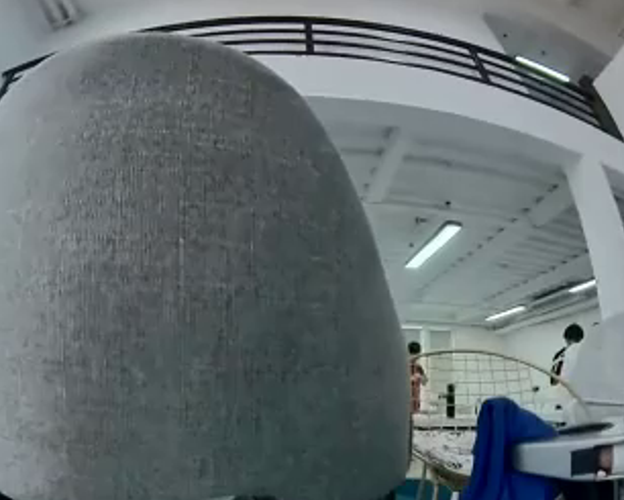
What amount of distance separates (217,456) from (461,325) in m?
7.33

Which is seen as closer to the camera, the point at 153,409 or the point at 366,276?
the point at 153,409

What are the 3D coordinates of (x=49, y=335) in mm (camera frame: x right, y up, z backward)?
(-112, -30, -100)

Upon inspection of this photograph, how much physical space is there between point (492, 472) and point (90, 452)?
291 mm

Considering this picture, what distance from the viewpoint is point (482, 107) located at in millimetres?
2196

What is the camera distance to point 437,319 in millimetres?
6337

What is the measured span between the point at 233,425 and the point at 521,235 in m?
4.69

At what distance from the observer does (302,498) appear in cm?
12.3

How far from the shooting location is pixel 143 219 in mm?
124

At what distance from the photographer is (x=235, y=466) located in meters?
0.11

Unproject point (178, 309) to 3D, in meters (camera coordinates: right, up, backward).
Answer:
(-0.055, -0.023, -0.119)

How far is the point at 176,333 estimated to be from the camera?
0.380ft

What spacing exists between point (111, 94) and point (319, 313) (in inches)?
6.02

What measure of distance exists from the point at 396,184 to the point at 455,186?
0.60m

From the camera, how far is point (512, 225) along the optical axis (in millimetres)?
3737

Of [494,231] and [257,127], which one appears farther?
[494,231]

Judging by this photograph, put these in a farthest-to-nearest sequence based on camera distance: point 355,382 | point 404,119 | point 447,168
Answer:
point 447,168, point 404,119, point 355,382

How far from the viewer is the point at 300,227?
0.16 meters

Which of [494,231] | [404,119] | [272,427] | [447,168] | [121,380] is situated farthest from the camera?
[494,231]

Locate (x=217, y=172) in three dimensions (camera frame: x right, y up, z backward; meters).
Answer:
(-0.042, 0.037, -0.143)

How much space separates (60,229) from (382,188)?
3.10 meters

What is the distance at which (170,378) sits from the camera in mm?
110

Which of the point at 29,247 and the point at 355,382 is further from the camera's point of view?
the point at 355,382
